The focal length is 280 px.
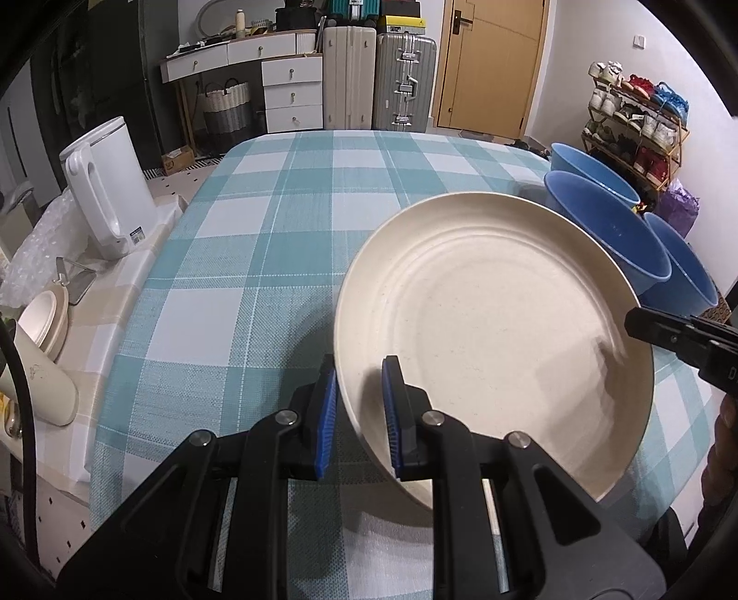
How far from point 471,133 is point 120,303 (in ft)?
10.479

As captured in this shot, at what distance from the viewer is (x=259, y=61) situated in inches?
62.62

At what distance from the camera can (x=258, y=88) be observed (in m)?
1.785

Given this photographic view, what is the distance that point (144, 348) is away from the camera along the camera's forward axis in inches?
8.40

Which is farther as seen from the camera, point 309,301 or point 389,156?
point 389,156

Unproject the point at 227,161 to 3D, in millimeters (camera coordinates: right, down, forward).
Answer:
(-270, -258, 492)

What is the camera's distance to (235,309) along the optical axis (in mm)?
251

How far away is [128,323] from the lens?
0.230 m

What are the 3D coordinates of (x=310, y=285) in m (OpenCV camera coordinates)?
(-0.047, -0.003, 0.274)

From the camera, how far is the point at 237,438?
7.0 centimetres

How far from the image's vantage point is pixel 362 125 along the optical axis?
193.6 centimetres

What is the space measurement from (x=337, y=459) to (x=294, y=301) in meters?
0.148

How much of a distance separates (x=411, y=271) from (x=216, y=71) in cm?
259.3

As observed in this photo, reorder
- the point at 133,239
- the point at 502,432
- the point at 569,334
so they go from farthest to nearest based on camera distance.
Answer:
1. the point at 133,239
2. the point at 569,334
3. the point at 502,432

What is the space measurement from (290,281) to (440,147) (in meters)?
0.493

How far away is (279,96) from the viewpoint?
1.678 metres

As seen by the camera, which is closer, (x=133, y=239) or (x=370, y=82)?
(x=133, y=239)
